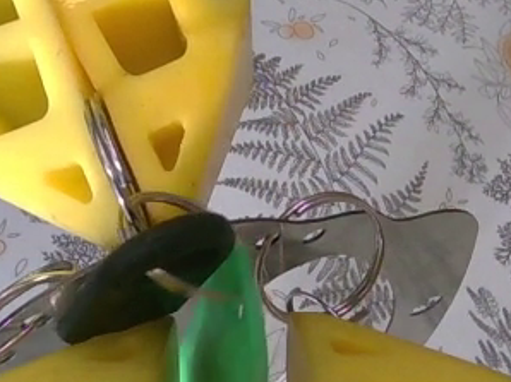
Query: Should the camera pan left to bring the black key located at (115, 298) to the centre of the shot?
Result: Yes.
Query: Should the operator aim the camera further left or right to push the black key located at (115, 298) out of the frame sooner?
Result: Right.
